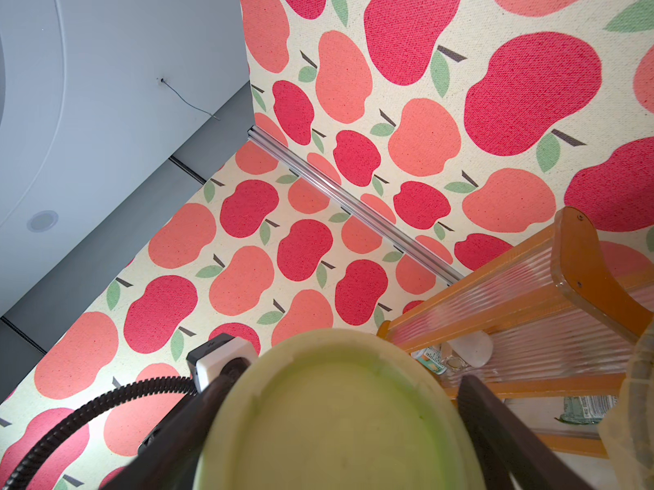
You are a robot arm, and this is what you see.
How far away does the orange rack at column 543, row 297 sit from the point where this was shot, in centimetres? 25.7 centimetres
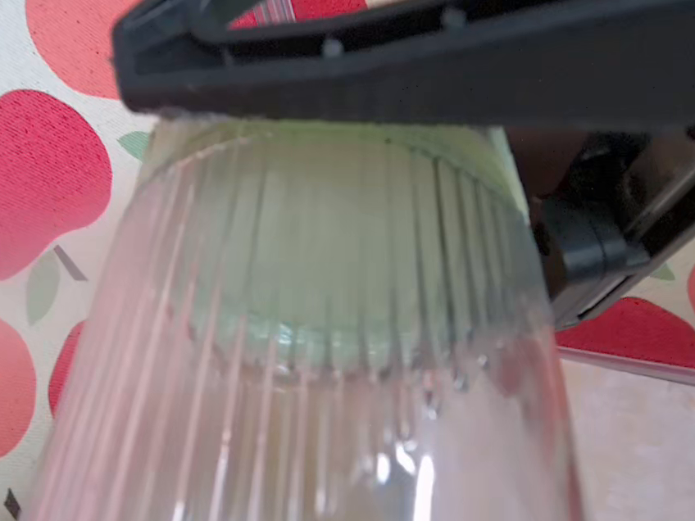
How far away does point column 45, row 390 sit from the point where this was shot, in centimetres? 50.5 centimetres
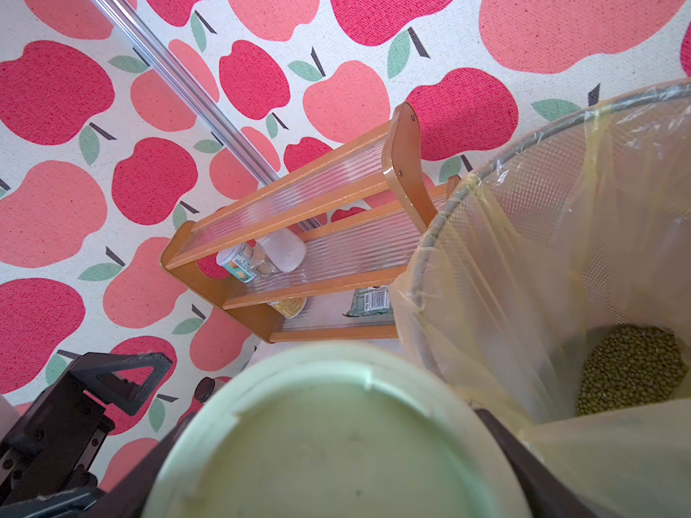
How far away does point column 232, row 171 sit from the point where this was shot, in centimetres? 78.0 centimetres
